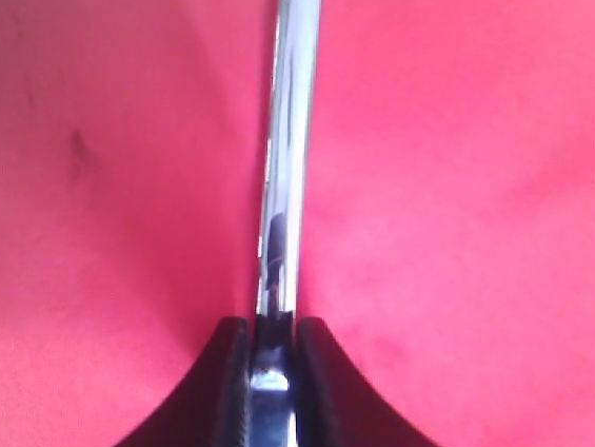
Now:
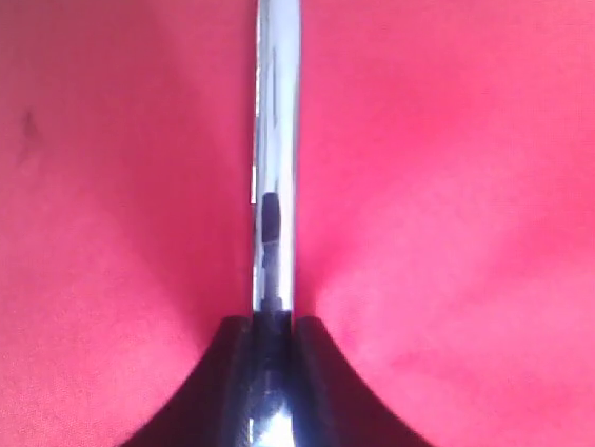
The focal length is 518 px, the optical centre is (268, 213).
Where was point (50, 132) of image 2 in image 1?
[99, 153]
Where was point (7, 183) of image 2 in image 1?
[58, 205]
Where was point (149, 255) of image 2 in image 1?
[200, 268]
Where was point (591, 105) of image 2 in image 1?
out of view
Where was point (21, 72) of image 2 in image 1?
[68, 96]
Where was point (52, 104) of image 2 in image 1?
[100, 126]
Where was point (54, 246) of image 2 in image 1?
[107, 263]
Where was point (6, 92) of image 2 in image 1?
[54, 116]
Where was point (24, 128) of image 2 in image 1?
[73, 150]
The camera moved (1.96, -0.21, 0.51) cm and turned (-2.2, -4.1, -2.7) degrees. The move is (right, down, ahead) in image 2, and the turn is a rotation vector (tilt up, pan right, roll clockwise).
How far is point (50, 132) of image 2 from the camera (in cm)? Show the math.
In image 1: (99, 153)
Lens distortion: small
Corrected for the turn = (99, 153) rotated by (2.2, 4.1, 2.7) degrees = (142, 127)
Parallax in x = 142 - 50 = 92 px
Pixels from centre = 142 - 268 = -126 px
Depth = (focal length · move right - pixels from centre · move ahead) / parallax = (518 · 1.96 - (-126) · 0.51) / 92 = (1015.28 - (-64.26)) / 92 = 1079.54 / 92 = 11.7 cm
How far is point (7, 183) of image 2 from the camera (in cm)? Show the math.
In image 1: (58, 205)
Lens distortion: small
Corrected for the turn = (58, 205) rotated by (2.2, 4.1, 2.7) degrees = (101, 177)
Parallax in x = 101 - 7 = 94 px
Pixels from centre = 101 - 268 = -167 px
Depth = (focal length · move right - pixels from centre · move ahead) / parallax = (518 · 1.96 - (-167) · 0.51) / 94 = (1015.28 - (-85.17)) / 94 = 1100.45 / 94 = 11.7 cm
